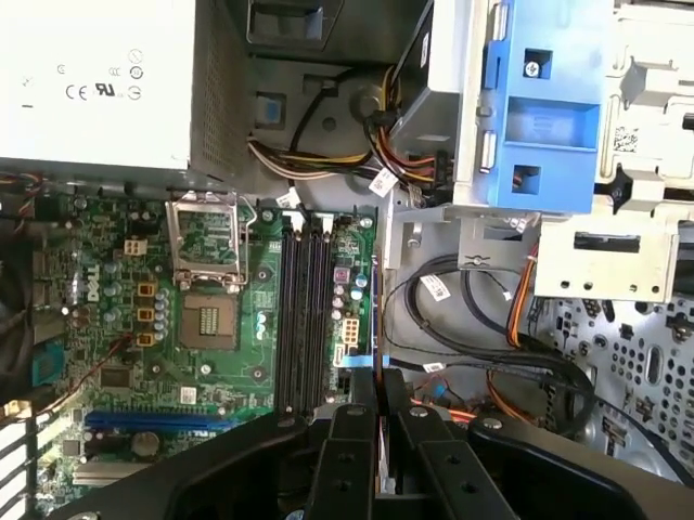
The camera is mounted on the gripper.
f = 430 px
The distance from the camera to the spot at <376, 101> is 31.7 cm.
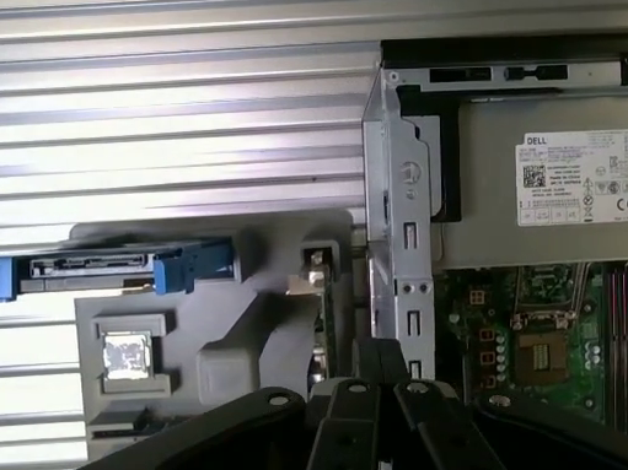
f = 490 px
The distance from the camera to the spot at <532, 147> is 21.6 cm.
